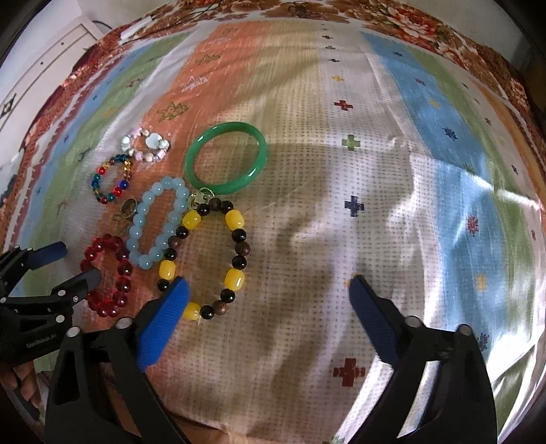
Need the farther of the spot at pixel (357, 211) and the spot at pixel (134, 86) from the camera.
spot at pixel (134, 86)
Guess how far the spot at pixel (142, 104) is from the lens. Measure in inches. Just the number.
8.4
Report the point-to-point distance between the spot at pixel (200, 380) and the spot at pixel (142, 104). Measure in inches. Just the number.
12.5
